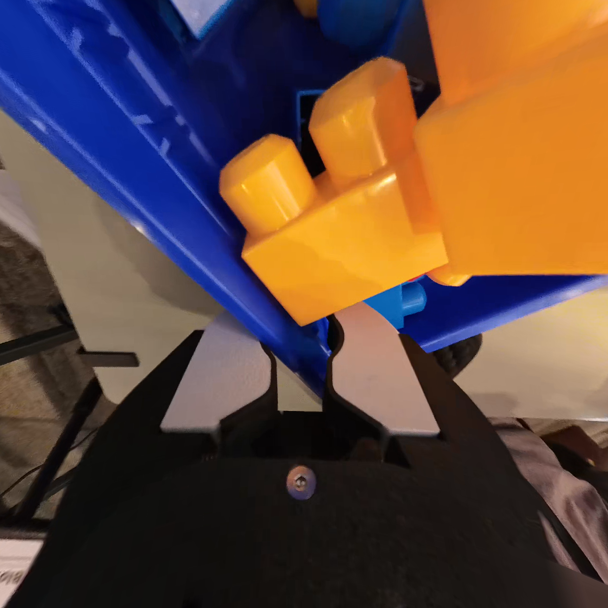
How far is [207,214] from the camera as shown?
88mm

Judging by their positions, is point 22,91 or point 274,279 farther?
point 274,279

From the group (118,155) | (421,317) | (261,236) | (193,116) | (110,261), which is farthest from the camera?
(421,317)

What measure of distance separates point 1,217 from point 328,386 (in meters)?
0.459

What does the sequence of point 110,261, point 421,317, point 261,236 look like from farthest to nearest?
point 421,317
point 110,261
point 261,236

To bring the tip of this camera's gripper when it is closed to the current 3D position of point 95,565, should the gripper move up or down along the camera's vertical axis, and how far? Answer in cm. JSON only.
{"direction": "down", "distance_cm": 4.8}

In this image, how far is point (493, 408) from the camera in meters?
0.390

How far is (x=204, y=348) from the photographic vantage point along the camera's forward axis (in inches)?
3.39

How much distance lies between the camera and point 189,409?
6.7cm

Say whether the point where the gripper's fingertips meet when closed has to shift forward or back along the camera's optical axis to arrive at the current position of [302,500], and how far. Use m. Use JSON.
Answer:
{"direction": "back", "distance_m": 0.097}

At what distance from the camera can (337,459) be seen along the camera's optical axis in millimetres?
336

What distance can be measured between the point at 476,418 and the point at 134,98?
0.432ft

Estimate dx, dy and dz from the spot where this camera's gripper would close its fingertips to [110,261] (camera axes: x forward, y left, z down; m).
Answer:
(0.026, 0.129, -0.021)

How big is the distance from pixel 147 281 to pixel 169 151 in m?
0.127

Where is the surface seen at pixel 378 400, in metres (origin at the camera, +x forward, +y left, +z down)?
(0.070, -0.020, 0.026)

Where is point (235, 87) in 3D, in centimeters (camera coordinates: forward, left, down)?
(11.8, 3.2, -10.0)

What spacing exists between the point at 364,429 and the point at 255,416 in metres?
0.029

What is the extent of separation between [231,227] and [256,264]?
0.076 feet

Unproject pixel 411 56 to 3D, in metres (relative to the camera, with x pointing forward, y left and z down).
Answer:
(0.092, -0.039, -0.089)

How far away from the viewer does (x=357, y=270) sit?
0.088 metres

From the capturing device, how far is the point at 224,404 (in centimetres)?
6.8

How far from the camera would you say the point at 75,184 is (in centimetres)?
13.9

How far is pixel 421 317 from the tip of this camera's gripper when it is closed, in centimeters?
10.9

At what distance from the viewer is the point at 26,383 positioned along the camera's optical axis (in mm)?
1325

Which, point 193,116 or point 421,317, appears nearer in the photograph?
point 193,116

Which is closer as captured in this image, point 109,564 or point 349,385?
point 109,564

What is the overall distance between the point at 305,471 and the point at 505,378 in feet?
1.281
